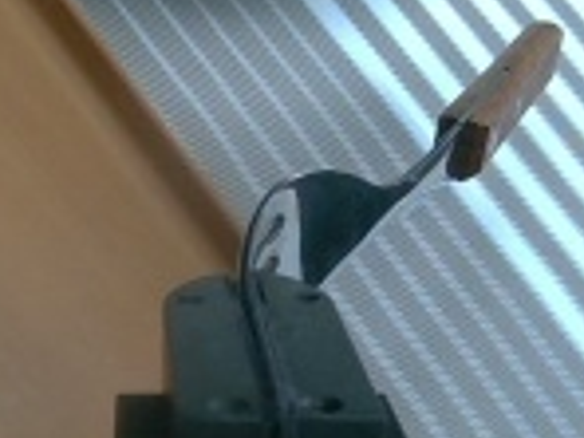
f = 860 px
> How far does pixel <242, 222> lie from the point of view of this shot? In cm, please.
22.8 cm or so.
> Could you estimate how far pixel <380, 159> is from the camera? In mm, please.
Looks like 275 mm.
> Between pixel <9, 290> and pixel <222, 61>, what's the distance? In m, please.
Looks like 0.105 m.
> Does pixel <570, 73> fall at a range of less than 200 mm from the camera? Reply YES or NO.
NO
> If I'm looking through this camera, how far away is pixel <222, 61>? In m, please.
0.267 m, roughly.
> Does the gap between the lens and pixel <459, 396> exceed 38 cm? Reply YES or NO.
NO
